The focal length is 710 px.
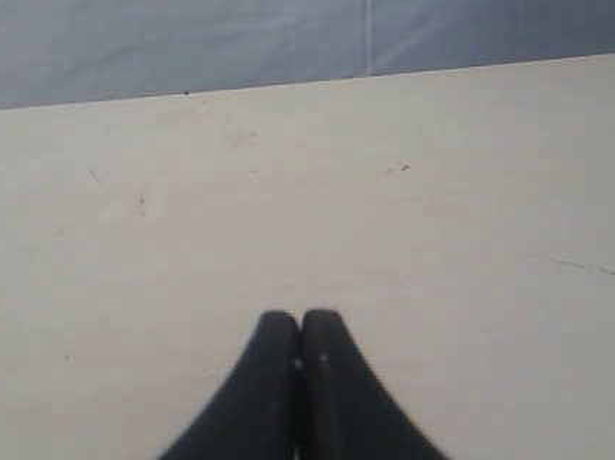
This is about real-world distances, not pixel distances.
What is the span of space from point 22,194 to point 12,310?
0.459 ft

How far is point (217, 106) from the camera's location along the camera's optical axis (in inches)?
25.91

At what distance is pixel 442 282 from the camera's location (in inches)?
16.94

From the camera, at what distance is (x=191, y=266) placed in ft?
1.495

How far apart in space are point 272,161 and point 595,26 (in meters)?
0.496

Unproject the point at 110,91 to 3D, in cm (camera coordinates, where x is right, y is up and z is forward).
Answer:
(-23.2, 16.3, 83.0)

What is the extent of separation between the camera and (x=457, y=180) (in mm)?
526

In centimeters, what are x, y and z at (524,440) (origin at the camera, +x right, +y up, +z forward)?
(9.9, -9.5, 33.6)

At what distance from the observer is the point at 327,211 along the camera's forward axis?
0.500m

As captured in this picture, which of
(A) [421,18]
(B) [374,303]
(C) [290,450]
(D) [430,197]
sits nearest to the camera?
(C) [290,450]

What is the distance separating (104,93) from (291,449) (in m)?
0.806

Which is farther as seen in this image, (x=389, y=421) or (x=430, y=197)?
(x=430, y=197)

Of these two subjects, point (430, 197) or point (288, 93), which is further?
point (288, 93)

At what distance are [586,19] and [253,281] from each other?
1.973 feet

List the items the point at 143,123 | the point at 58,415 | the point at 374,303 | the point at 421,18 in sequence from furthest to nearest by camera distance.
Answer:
the point at 421,18, the point at 143,123, the point at 374,303, the point at 58,415

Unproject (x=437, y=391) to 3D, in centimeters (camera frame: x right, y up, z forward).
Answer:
(6.4, -7.9, 36.2)

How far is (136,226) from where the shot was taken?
0.496 metres

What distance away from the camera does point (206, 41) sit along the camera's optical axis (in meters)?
0.808

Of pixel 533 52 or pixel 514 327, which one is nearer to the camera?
pixel 514 327

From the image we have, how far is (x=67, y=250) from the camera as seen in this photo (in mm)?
476

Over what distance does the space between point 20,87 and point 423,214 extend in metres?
0.547

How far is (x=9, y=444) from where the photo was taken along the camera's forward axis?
349mm

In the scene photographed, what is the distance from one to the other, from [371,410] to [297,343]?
0.065ft
